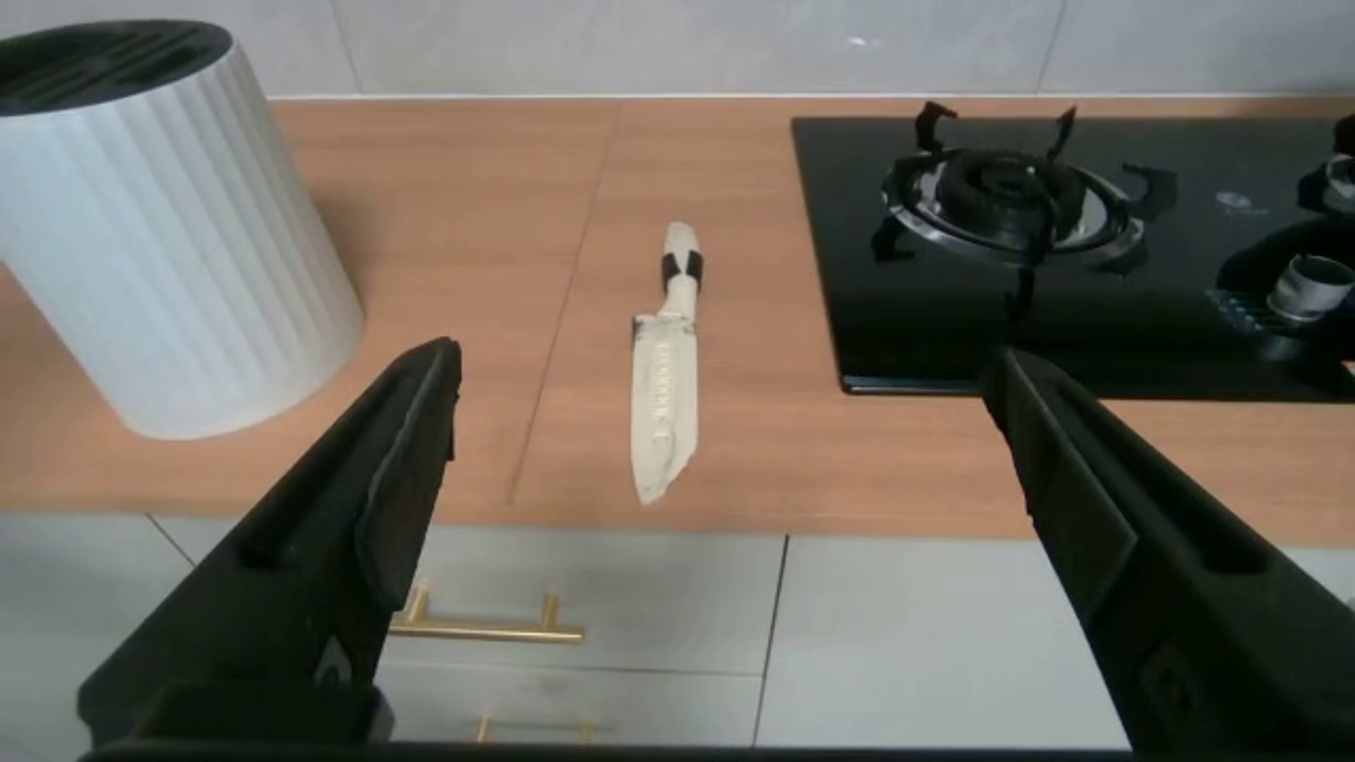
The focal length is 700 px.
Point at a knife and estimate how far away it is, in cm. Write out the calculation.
Location: (665, 365)
Opposite edges: (631, 363), (696, 364)
Size in pixels = √((696 − 631)² + (364 − 363)²) = 65 px
Actual size ≈ 4.3 cm
Distance from the camera = focal length × actual size ÷ size in pixels = 700 × 4.3 ÷ 65 = 46.3 cm
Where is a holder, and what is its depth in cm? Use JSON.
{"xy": [174, 223], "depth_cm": 34.1}
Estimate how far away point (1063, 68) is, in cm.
80.2
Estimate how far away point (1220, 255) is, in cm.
55.6
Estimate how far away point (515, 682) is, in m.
0.616
